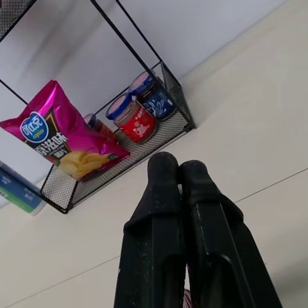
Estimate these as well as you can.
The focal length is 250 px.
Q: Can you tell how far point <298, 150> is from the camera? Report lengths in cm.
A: ~24.1 cm
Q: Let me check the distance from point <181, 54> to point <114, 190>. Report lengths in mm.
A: ~329 mm
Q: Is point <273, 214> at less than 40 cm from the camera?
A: Yes
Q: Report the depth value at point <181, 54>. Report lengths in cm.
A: ~54.8 cm
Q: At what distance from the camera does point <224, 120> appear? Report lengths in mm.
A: ~352 mm
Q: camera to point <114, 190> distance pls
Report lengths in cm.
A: ~41.7 cm
